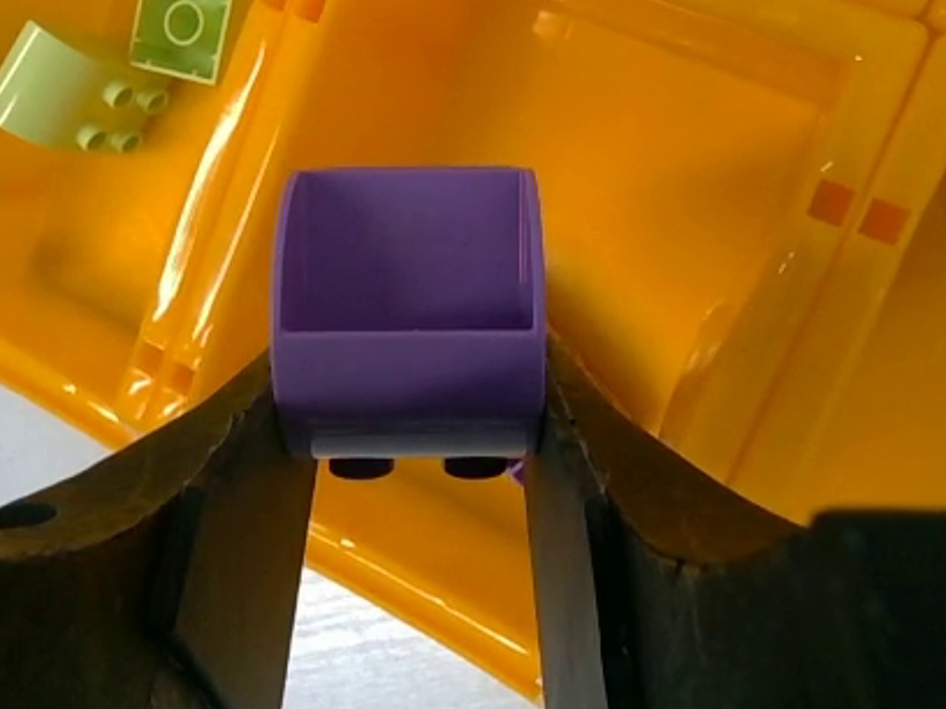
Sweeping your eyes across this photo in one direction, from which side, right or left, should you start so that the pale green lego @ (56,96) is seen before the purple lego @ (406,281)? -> left
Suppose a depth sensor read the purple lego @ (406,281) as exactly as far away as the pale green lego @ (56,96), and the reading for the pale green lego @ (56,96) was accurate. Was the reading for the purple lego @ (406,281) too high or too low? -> too high
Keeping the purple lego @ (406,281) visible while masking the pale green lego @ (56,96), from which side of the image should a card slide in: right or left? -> left
